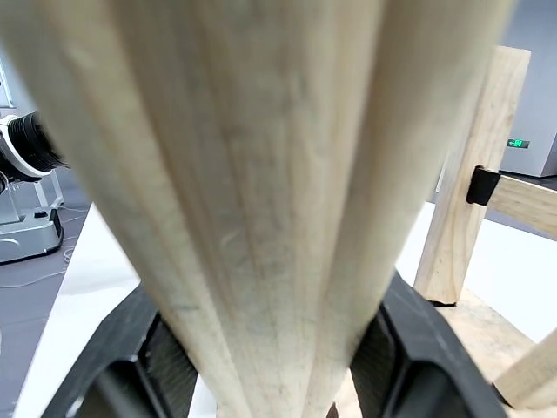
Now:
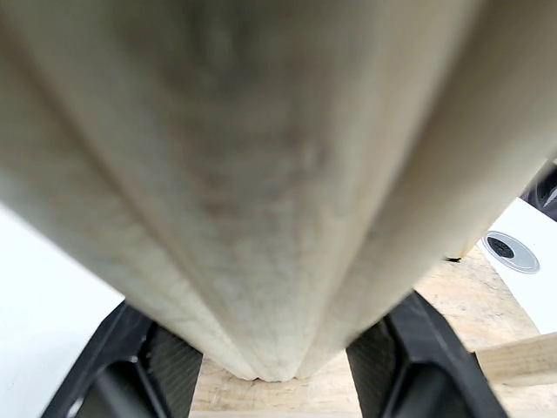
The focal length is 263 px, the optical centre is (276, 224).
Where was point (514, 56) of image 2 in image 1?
out of view
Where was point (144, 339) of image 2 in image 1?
on the gripper
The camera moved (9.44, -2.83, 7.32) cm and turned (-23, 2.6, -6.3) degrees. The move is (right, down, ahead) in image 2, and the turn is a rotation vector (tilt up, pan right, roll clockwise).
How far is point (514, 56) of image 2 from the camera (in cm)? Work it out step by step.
Same point in image 1: out of view, so can't triangulate
Depth by eye ≈ 3.0 cm
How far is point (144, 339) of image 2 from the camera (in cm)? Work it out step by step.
Same point in image 1: it moves with the camera, so can't triangulate
Depth by eye ≈ 5.8 cm
